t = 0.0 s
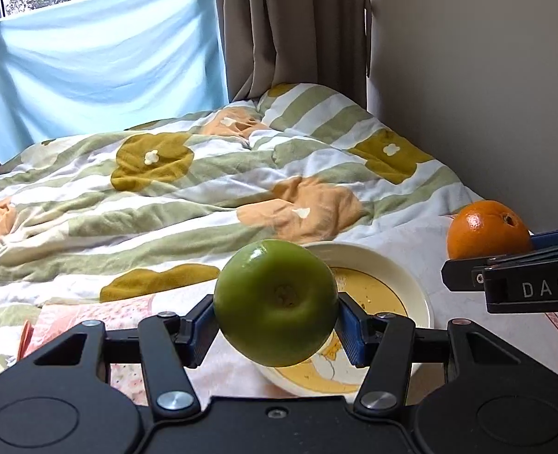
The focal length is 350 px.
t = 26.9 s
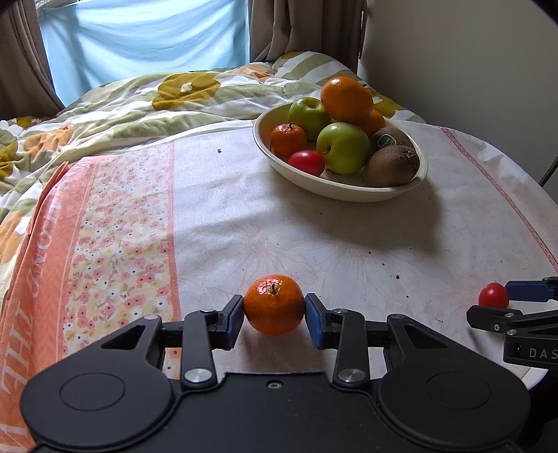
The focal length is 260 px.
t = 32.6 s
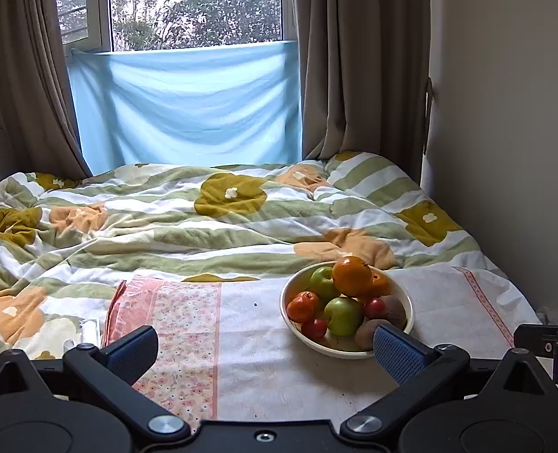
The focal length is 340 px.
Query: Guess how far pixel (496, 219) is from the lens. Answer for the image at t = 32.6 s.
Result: About 106.3 centimeters
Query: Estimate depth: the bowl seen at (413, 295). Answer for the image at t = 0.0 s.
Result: About 34.7 centimeters
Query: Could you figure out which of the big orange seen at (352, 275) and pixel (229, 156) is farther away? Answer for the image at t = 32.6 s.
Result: Pixel (229, 156)
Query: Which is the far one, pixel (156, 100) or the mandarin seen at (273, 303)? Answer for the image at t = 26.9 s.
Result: Pixel (156, 100)
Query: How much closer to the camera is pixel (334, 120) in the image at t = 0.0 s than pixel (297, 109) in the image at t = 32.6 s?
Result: 51.2 centimeters
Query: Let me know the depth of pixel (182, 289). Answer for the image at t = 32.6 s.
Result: About 53.9 centimeters
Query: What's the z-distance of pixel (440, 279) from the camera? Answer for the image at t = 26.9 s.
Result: About 19.1 centimeters
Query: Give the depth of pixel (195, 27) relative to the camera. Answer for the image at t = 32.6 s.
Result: About 138.7 centimeters
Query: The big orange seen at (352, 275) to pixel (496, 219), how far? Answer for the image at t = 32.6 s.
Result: About 95.0 centimeters
